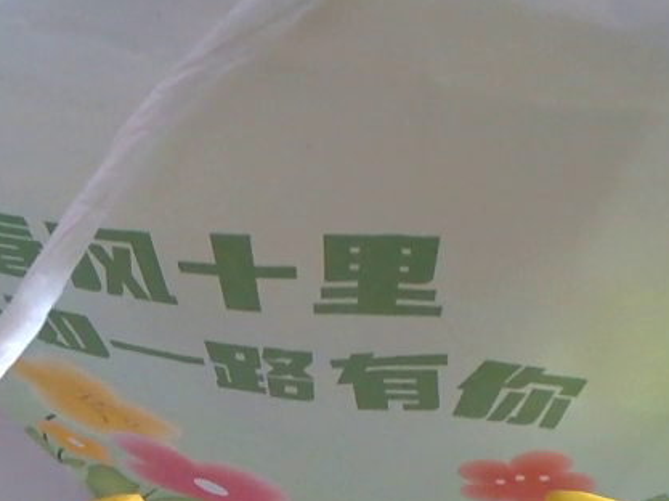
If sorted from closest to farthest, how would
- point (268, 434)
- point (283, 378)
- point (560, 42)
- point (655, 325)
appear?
point (560, 42), point (655, 325), point (283, 378), point (268, 434)

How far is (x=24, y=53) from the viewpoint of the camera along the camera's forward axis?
0.080m

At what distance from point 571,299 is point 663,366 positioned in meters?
0.021

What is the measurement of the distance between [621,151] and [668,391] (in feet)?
0.159

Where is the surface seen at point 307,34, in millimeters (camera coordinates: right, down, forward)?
(-3, -23, 68)

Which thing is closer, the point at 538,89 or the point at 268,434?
the point at 538,89

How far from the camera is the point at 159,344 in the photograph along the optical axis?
0.123 m

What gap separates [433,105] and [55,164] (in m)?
0.056

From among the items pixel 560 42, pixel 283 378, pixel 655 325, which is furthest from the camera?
pixel 283 378

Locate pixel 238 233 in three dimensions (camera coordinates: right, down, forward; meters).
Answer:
(-0.014, -0.002, 0.091)

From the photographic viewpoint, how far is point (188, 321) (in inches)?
4.47

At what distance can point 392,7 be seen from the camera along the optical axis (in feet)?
0.212

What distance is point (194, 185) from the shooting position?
8.6 cm

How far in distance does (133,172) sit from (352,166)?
2.9 cm

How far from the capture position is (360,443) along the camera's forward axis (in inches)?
5.42

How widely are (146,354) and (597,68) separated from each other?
0.100 m

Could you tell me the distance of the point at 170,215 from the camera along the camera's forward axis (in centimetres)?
9.2

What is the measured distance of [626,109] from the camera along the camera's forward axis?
6.6cm

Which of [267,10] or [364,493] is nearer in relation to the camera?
[267,10]

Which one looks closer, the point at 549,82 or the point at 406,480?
the point at 549,82

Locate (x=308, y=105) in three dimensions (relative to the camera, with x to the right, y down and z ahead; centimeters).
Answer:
(-0.3, -1.7, 7.4)

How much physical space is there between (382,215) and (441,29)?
26 millimetres

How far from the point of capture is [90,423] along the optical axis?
18.0 cm
